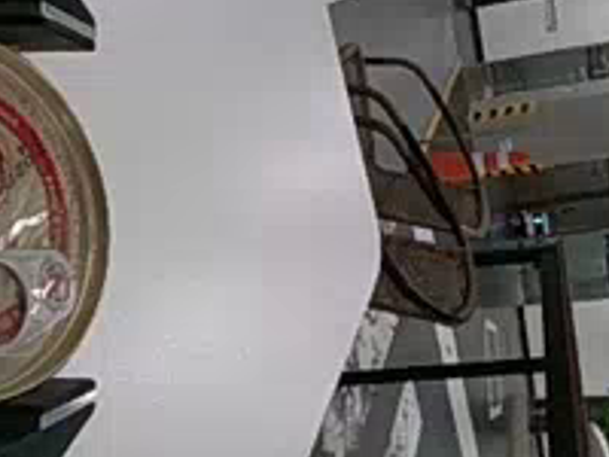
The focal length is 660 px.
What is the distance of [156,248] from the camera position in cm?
23.2

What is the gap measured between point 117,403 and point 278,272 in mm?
125

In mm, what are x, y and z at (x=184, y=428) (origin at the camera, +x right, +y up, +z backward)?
(-40, -68, -235)

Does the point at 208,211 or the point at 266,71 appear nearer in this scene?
the point at 208,211

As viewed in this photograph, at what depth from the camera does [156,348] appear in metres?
0.225

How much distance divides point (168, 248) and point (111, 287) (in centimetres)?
3.4

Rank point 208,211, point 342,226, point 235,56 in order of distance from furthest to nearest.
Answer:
point 342,226, point 235,56, point 208,211

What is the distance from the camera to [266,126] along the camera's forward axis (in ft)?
1.066

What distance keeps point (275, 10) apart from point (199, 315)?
18.0cm

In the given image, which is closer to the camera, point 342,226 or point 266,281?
point 266,281

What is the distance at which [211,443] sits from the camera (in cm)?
24.8

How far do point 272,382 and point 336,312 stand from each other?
9.3 cm

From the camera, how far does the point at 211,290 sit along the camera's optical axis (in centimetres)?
26.2

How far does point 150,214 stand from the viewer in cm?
23.0

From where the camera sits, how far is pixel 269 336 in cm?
30.1

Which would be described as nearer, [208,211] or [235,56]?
[208,211]

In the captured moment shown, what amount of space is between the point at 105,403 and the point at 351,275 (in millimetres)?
231

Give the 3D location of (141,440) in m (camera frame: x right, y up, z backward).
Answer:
(-0.049, -0.065, -0.213)

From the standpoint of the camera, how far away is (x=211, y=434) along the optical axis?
24.9 cm

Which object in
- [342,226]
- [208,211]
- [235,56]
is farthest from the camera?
[342,226]

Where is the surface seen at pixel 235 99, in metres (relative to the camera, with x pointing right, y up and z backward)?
(-0.030, 0.058, -0.299)

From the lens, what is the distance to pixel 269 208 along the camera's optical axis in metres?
0.317

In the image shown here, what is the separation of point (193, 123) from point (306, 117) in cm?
12.2
